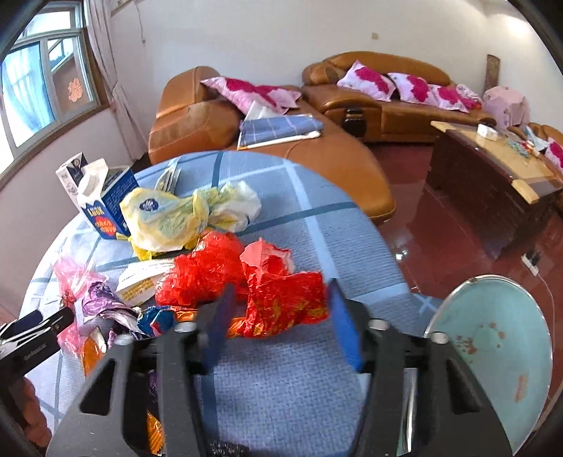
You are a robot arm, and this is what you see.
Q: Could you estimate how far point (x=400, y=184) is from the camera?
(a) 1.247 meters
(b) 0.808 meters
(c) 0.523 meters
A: a
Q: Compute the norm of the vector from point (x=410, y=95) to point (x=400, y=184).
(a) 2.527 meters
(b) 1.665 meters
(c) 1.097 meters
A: c
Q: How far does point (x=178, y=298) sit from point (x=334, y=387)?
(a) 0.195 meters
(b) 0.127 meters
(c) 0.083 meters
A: b
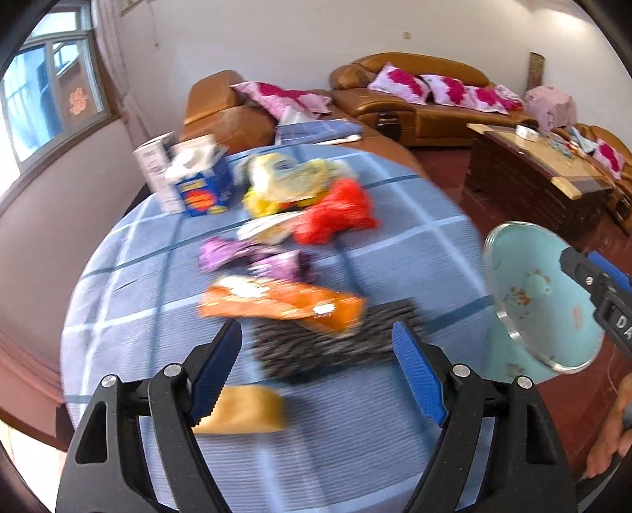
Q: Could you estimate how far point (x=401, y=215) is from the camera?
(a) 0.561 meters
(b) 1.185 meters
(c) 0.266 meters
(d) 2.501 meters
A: c
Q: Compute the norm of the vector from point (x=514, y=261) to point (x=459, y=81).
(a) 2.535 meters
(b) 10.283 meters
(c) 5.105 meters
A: a
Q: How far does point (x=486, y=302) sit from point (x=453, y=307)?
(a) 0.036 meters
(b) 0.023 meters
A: a
